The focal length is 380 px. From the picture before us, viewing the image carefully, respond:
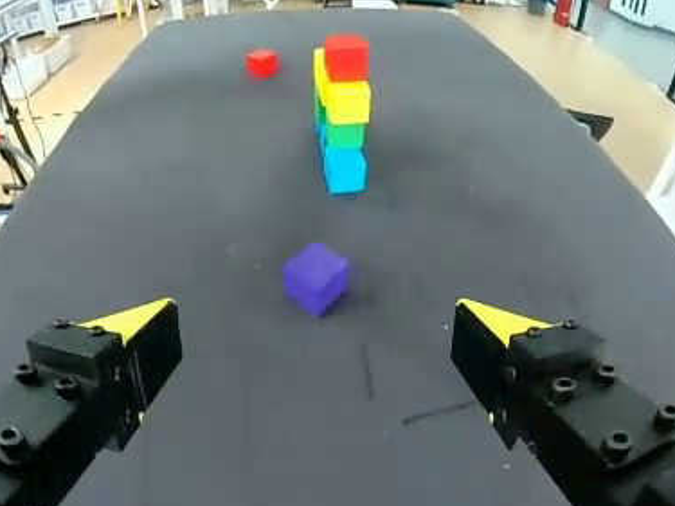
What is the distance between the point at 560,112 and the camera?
43.5cm

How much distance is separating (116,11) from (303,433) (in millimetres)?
4816

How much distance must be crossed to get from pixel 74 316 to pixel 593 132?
111.4 cm

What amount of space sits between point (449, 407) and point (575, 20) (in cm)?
507.8

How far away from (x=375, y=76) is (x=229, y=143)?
23.2 cm

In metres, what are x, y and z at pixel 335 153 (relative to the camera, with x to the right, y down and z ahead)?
(-0.001, -0.081, 0.306)

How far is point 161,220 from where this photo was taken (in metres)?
0.296

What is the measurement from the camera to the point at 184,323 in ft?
0.779

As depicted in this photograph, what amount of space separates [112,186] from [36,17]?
16.557ft

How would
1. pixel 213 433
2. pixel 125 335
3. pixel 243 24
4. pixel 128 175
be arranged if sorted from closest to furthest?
pixel 125 335 → pixel 213 433 → pixel 128 175 → pixel 243 24

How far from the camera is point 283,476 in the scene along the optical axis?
18.0cm

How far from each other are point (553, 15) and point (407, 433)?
201.63 inches

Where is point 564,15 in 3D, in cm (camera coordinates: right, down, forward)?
(281.0, -268.2, 331.1)

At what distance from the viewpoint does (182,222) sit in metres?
0.296

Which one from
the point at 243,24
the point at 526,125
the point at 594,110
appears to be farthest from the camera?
the point at 594,110

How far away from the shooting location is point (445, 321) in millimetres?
245

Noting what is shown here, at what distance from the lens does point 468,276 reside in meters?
0.268

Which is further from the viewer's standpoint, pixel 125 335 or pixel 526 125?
pixel 526 125

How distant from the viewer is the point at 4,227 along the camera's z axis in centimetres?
27.3

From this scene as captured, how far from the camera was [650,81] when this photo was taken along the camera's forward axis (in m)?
2.482

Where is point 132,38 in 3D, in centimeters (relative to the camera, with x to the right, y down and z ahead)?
(-188.7, -184.6, 267.1)

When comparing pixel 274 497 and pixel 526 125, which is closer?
pixel 274 497

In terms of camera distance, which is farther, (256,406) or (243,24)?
(243,24)
